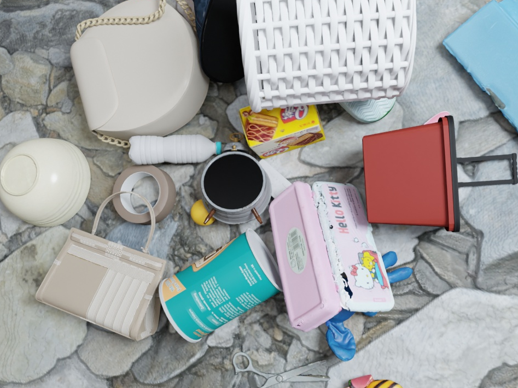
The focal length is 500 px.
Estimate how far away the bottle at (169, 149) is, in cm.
76.8
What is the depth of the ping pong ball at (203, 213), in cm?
75.5
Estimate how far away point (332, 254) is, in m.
0.619
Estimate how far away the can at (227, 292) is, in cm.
70.1
